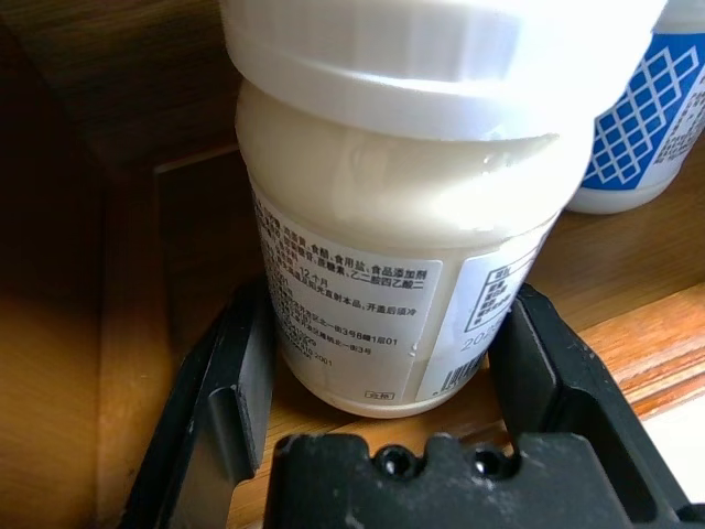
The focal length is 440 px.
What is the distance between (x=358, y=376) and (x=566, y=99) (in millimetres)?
57

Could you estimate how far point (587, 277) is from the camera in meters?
0.126

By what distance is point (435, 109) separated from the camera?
0.159ft

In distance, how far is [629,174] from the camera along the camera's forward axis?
0.128 metres

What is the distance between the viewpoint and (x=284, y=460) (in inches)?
2.30

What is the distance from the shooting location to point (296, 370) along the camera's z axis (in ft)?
0.320

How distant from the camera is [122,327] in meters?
0.130

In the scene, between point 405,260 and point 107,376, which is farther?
point 107,376

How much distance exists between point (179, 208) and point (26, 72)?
68mm

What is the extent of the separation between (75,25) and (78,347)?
116 mm

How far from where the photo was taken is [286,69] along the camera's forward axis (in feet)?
0.168

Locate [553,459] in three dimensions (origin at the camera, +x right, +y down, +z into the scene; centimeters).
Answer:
(2.7, 2.6, 5.8)

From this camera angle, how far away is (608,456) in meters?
0.065

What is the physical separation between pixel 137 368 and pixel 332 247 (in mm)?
88

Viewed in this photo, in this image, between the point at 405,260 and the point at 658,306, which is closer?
the point at 405,260

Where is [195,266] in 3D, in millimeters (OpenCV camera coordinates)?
(-52, 0, 145)

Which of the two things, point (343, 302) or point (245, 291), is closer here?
point (343, 302)
